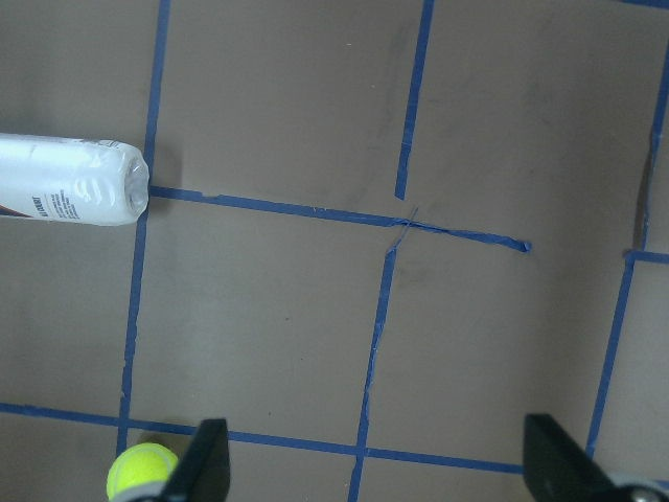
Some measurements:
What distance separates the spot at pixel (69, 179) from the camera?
39.3 cm.
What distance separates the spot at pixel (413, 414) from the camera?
49.6 cm.
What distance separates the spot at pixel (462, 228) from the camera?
47.4 cm.
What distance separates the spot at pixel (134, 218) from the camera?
42.7 cm.
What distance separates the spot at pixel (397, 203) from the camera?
47.1 cm.
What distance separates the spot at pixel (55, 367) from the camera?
48.7 cm.
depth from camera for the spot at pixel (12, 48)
45.1 cm.
